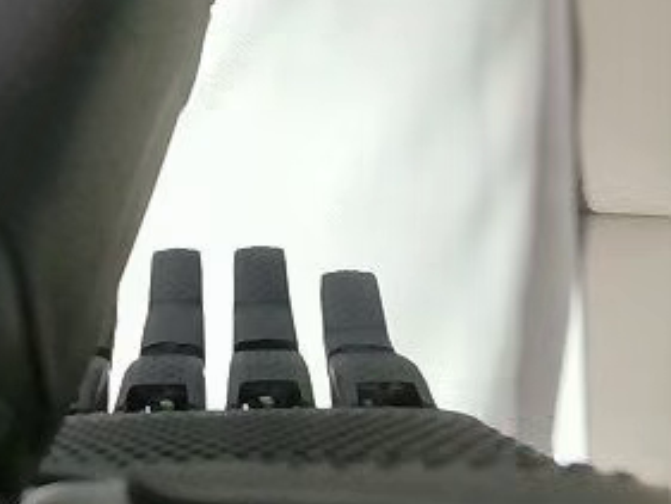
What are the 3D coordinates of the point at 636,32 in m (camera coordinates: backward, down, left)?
(-0.512, -0.139, -0.182)

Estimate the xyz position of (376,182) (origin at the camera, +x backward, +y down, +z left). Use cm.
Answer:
(-48.5, -4.6, -2.5)

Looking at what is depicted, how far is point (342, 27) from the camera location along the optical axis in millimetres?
456

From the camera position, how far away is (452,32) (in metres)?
0.465

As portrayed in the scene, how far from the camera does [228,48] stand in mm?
469

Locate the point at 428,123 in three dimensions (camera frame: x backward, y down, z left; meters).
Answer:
(-0.477, -0.081, -0.055)

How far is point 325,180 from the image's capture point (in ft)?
1.587

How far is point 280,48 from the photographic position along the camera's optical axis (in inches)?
18.20

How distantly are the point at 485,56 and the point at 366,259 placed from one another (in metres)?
0.144

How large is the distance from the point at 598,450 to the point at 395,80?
1.129 feet

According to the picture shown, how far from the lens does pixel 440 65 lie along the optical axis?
18.43 inches

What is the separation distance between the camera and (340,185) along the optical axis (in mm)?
485

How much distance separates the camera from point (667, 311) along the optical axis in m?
0.566

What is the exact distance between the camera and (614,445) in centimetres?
62.6

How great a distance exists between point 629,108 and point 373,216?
0.578 ft
